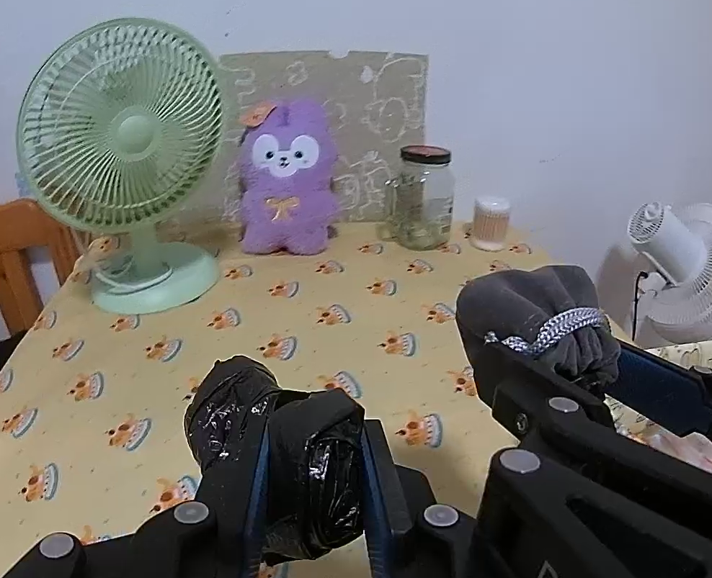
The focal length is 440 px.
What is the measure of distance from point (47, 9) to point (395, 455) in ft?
2.510

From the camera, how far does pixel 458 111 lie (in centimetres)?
67.5

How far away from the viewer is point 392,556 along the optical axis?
0.063 m

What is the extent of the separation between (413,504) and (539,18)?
2.617 feet

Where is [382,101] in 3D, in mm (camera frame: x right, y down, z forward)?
(46, -294, 651)

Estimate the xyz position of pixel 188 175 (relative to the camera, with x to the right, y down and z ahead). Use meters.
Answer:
(-0.173, -0.122, 0.433)

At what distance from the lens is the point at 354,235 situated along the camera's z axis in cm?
68.1

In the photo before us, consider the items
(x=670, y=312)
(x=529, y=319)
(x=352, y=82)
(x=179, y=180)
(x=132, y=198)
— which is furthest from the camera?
(x=670, y=312)

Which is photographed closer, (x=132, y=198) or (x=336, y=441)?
(x=336, y=441)

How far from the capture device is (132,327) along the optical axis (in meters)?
0.448

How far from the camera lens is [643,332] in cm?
77.3

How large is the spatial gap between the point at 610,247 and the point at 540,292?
875 mm

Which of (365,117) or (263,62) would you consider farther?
(365,117)

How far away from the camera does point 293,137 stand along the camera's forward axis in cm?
58.9

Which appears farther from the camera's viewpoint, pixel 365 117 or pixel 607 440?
pixel 365 117

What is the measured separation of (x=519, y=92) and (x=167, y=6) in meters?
0.576

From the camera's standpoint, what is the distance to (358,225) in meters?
0.723

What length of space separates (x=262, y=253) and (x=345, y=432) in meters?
0.542

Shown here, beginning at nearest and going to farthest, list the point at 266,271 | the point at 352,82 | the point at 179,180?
1. the point at 179,180
2. the point at 266,271
3. the point at 352,82

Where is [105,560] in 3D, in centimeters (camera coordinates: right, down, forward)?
(-4.1, 4.6, 5.6)

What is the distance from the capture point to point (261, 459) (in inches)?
3.41

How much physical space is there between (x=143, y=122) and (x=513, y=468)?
0.399 metres

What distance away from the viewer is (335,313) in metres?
0.486
